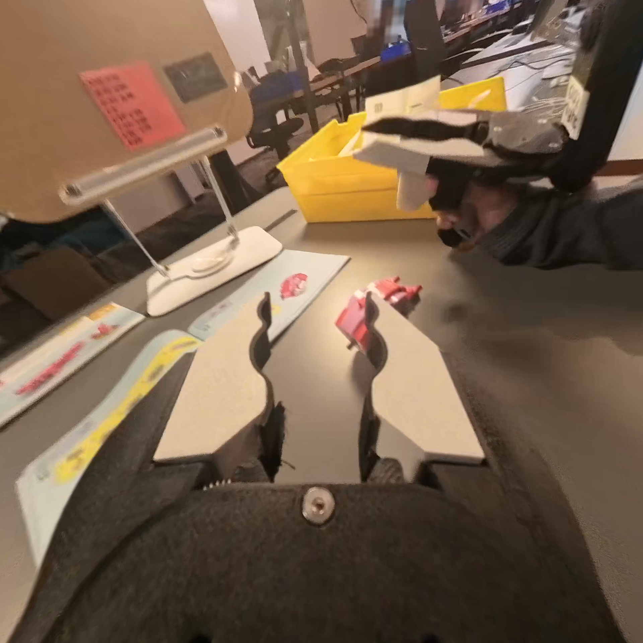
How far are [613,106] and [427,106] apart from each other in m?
0.27

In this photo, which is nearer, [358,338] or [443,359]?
[443,359]

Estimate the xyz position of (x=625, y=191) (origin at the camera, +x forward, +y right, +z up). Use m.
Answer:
(0.212, 0.239, 0.102)

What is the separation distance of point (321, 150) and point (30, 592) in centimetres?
62.2

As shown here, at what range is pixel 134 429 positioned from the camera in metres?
0.07

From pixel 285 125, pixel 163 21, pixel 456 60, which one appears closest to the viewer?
pixel 163 21

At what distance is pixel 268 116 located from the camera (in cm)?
220.7

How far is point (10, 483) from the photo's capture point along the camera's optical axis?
0.801 feet

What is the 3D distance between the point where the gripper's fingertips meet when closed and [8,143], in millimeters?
395

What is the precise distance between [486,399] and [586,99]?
23.8 cm

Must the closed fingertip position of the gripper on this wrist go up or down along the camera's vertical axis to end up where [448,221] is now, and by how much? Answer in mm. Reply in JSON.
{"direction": "up", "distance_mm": 89}

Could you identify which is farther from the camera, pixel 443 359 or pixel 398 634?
pixel 443 359

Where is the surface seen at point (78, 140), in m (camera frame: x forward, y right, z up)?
(0.311, -0.281, 0.208)

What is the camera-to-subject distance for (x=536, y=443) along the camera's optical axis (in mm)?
161

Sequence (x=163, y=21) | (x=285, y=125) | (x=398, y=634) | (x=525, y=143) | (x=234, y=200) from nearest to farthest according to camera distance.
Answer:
1. (x=398, y=634)
2. (x=525, y=143)
3. (x=163, y=21)
4. (x=285, y=125)
5. (x=234, y=200)

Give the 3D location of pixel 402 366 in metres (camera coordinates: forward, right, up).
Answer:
(0.087, 0.026, -0.015)

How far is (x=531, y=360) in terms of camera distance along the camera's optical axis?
19.7cm

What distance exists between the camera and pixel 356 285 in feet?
1.04

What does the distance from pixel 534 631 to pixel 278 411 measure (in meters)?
0.20

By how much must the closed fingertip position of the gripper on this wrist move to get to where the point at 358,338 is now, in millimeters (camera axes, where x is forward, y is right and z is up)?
(56, 28, -28)

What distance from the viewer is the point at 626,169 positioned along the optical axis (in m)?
0.34

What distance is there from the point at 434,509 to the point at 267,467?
17.0 cm

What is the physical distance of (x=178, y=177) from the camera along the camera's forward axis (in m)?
3.56

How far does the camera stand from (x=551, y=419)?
16.7 cm

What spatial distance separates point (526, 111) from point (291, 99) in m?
1.85

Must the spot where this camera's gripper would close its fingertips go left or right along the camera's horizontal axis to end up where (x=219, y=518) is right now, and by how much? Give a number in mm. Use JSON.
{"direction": "left", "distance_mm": 18}

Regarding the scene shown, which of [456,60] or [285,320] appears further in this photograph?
[456,60]
